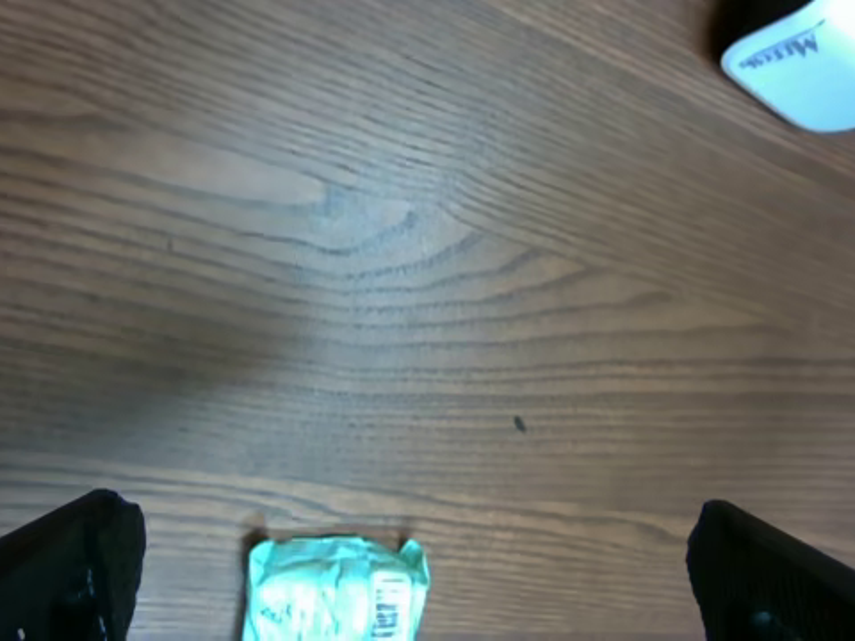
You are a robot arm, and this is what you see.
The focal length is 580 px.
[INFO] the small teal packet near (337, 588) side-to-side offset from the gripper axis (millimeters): left 29
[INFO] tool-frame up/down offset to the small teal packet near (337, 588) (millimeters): down 130
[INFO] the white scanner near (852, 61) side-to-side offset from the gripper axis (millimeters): right 192
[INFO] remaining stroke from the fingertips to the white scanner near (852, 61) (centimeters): 20.1
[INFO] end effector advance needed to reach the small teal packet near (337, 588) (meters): 0.094
